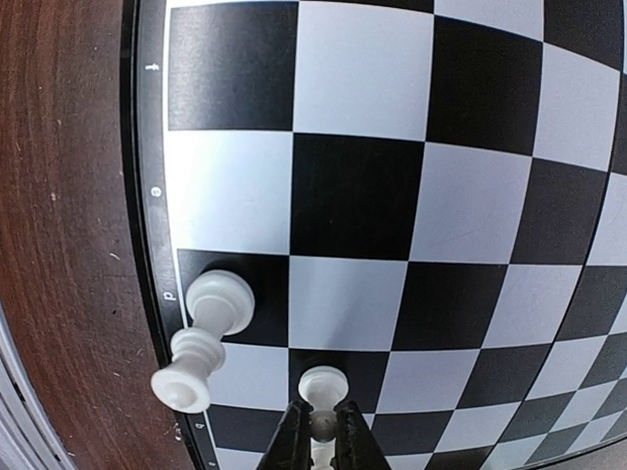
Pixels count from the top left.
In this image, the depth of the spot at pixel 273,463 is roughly 2.4 inches.
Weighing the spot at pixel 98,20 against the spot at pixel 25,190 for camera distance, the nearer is the spot at pixel 98,20.
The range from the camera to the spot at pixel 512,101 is 2.8 inches.
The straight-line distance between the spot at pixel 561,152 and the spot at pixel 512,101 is 0.9 inches.
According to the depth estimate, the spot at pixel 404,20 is 2.6 inches from the camera.
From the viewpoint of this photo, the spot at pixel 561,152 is 3.0 inches away.
